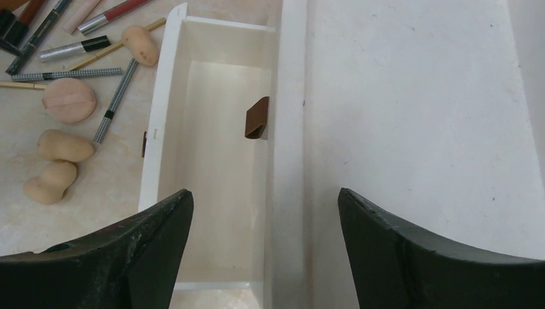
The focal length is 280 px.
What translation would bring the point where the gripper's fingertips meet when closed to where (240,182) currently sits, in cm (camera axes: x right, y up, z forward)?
(-4.0, -1.5, 23.2)

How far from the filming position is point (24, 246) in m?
0.320

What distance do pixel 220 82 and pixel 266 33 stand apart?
0.430 ft

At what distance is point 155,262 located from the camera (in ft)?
0.324

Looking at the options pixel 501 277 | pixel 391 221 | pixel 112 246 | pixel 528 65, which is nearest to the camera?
pixel 501 277

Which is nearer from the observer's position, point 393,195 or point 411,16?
point 393,195

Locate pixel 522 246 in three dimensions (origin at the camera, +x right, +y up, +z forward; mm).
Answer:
(152, -55, 168)

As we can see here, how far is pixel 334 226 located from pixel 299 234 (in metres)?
0.025

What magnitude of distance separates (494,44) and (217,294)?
0.371 m

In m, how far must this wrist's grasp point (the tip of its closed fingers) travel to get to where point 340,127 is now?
0.059

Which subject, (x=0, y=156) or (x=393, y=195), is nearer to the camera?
(x=393, y=195)

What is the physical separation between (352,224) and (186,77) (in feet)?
0.878

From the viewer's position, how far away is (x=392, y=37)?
0.611ft

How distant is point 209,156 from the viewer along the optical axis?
0.385 metres

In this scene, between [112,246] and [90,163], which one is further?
[90,163]

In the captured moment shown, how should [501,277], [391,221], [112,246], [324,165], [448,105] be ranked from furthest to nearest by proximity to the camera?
[448,105], [324,165], [391,221], [112,246], [501,277]

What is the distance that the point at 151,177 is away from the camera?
8.78 inches

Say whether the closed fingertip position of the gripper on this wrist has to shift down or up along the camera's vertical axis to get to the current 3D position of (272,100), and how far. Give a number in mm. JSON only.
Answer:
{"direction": "up", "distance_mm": 53}

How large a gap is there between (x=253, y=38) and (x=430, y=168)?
8.19 inches

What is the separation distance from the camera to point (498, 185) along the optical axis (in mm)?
175

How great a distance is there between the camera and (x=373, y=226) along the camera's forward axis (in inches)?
3.97

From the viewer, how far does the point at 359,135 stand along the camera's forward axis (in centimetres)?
16.4

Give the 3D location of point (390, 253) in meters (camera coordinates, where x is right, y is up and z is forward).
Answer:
(0.037, -0.030, 0.087)

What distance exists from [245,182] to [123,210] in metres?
0.158

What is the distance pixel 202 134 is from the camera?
0.389 metres

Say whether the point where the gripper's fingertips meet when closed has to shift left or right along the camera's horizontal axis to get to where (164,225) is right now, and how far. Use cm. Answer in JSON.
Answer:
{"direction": "left", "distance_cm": 3.8}

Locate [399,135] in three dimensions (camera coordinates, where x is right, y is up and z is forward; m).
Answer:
(0.077, 0.013, 0.169)
